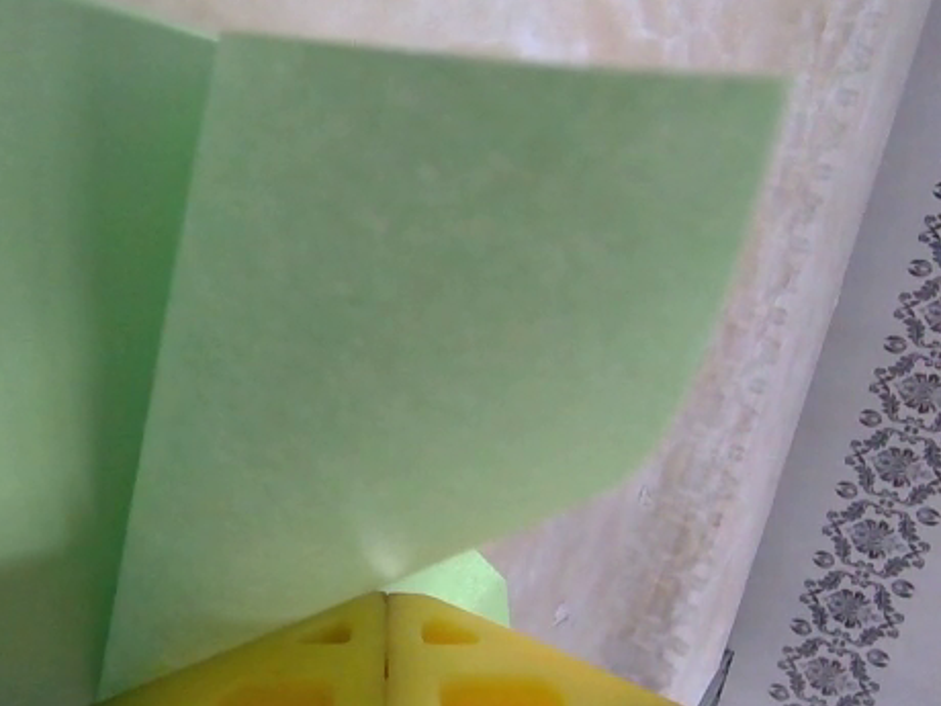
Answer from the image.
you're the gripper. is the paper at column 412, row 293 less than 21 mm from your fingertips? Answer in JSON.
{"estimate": false}
